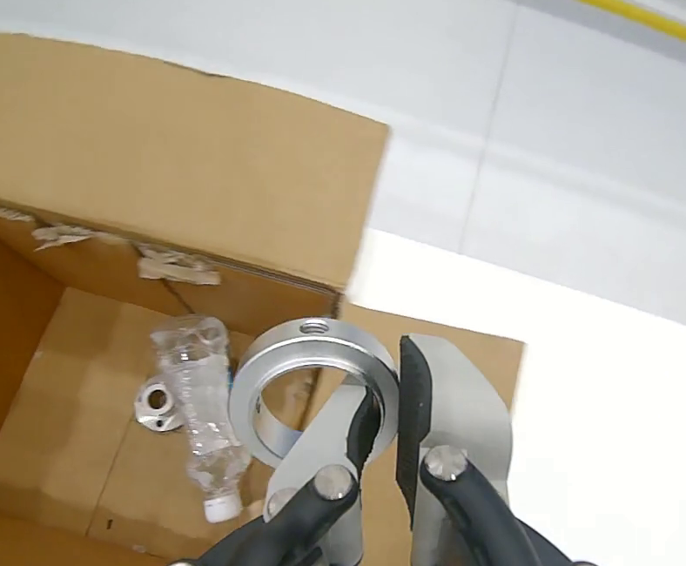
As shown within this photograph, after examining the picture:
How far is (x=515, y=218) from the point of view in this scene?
3.972ft

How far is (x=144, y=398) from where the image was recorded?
0.41 meters

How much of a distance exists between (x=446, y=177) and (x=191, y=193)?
105.7 centimetres

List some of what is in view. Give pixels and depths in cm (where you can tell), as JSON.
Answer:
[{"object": "silver metal ring", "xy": [310, 390]}, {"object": "bottle", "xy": [200, 408], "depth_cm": 37.1}]

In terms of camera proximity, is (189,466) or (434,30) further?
(434,30)

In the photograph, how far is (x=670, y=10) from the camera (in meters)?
1.58

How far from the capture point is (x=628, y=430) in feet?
1.29

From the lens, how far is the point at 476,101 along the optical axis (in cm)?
139.5

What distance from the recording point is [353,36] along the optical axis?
58.75 inches

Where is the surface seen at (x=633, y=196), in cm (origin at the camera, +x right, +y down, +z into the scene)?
(90.3, -27.5, 126.3)

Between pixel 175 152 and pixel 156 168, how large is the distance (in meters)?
0.02

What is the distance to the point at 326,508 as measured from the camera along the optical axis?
0.243ft

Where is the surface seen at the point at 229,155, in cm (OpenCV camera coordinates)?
(-8.2, -8.5, 31.9)

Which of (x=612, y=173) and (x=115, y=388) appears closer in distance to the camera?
(x=115, y=388)

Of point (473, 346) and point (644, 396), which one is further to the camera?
point (644, 396)

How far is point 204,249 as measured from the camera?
301mm

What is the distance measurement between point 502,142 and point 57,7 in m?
1.49

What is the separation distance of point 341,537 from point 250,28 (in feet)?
5.51
